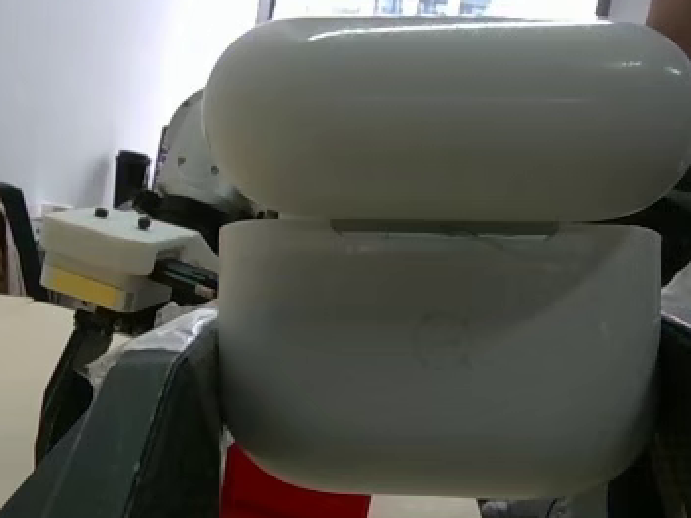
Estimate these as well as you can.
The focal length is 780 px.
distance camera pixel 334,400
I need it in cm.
Maybe 8.8 cm.
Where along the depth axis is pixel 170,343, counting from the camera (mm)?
Its depth is about 88 mm.
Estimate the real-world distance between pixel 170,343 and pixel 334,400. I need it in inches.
~0.8 in
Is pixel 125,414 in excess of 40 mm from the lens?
Yes
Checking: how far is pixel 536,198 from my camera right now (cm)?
Maybe 8.2 cm.
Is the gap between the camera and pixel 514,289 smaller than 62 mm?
No
